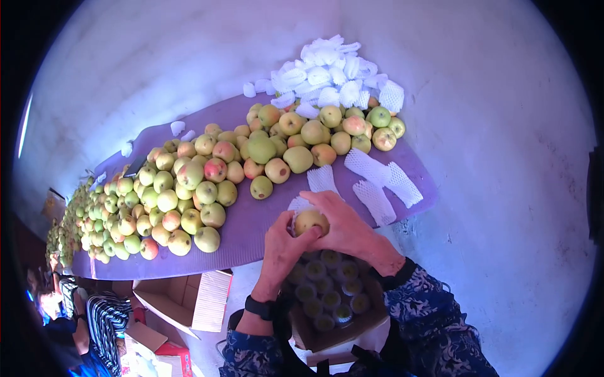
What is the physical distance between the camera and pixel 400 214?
0.452 metres

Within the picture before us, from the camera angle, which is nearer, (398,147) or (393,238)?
(398,147)

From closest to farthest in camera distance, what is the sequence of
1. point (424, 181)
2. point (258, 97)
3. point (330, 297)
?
point (424, 181)
point (330, 297)
point (258, 97)

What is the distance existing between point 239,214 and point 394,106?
0.528 meters

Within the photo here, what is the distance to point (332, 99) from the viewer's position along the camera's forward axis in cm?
52.9

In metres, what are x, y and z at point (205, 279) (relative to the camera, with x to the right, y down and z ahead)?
(-0.363, 0.301, 0.570)

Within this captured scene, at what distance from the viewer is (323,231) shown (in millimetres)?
324

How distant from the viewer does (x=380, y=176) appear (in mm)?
457

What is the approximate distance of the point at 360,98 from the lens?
518 mm

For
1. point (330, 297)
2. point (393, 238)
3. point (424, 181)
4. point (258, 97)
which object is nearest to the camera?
point (424, 181)

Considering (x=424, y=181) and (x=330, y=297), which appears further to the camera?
(x=330, y=297)

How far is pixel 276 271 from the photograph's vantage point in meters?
0.278

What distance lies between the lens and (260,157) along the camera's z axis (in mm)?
477

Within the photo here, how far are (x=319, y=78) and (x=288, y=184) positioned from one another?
14.65 inches

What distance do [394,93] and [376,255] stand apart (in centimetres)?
45.5

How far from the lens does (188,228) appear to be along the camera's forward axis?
1.401ft

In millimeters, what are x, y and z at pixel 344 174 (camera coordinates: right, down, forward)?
(97, -55, 504)

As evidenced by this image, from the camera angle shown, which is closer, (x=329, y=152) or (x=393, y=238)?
(x=329, y=152)

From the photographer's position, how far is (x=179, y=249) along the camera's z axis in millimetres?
403

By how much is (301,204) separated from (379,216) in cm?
17.3

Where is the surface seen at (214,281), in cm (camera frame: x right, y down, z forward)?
(-33.8, 31.6, 59.6)

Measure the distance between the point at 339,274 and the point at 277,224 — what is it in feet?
1.637

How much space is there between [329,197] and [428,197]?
1.044ft
